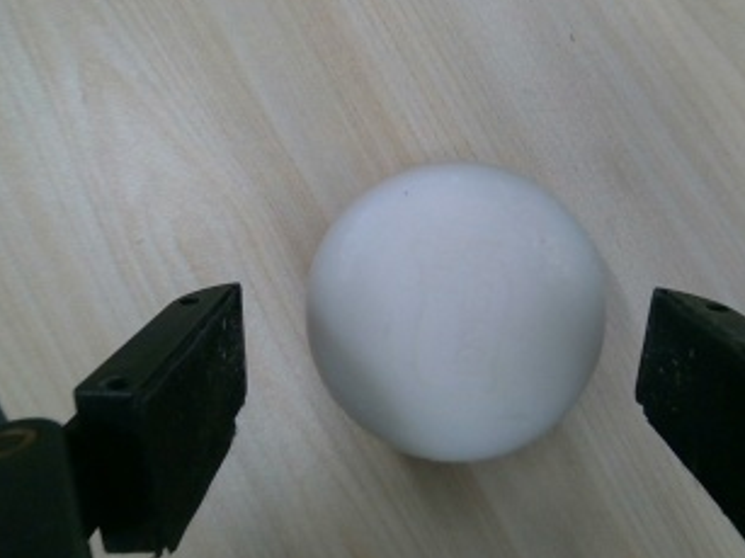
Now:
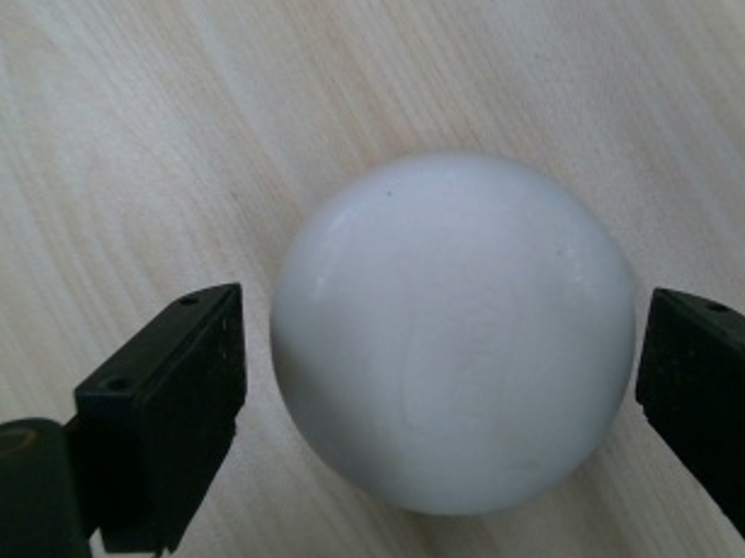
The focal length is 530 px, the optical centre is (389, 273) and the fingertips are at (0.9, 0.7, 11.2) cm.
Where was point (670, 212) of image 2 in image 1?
[639, 219]
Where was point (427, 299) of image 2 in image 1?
[435, 278]
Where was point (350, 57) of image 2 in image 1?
[370, 90]
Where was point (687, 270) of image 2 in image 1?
[655, 268]
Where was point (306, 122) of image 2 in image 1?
[332, 144]
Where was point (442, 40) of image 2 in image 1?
[446, 77]
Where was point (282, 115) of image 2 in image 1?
[312, 137]
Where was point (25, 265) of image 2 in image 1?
[88, 262]
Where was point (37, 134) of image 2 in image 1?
[105, 153]
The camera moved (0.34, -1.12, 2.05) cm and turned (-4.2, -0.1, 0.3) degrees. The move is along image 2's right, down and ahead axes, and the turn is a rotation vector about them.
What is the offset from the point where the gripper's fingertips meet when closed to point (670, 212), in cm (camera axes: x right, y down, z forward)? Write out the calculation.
In image 1: (639, 219)
Lens distortion: small
Corrected for the turn = (639, 219) rotated by (4.2, 0.1, -0.3) degrees = (642, 178)
Shift in y = 178 − 212 = -34 px
Pixels from centre = 178 − 273 = -95 px
Depth = (focal length × move down − pixels from centre × move ahead) ÷ shift = (530 × (-1.12) − (-95) × 2.05) ÷ (-34) = (-593.6 − (-194.75)) ÷ (-34) = -398.85 ÷ (-34) = 11.7 cm
Right of the camera = (x − centre x) × depth ÷ focal length = (670 − 389) × 11.7 ÷ 530 = 6.2 cm
Down from the camera = (y − centre y) × depth ÷ focal length = (212 − 273) × 11.7 ÷ 530 = -1.3 cm
Offset = (right, down, depth) − fingertips = (6.2, -1.3, 11.7) − (0.9, 0.7, 11.2) = (5.3, -2.0, 0.5) cm
Between the fingers? no
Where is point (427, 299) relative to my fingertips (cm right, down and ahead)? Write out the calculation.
In image 1: (435, 278)
Lens distortion: small
Corrected for the turn = (435, 278) rotated by (4.2, 0.1, -0.3) degrees = (436, 239)
Shift in y = 239 − 299 = -60 px
Pixels from centre = 239 − 273 = -34 px
Depth = (focal length × move down − pixels from centre × move ahead) ÷ shift = (530 × (-1.12) − (-34) × 2.05) ÷ (-60) = (-593.6 − (-69.7)) ÷ (-60) = -523.9 ÷ (-60) = 8.7 cm
Right of the camera = (x − centre x) × depth ÷ focal length = (427 − 389) × 8.7 ÷ 530 = 0.6 cm
Down from the camera = (y − centre y) × depth ÷ focal length = (299 − 273) × 8.7 ÷ 530 = 0.4 cm
Offset = (right, down, depth) − fingertips = (0.6, 0.4, 8.7) − (0.9, 0.7, 11.2) = (-0.3, -0.3, -2.5) cm
Between the fingers? yes
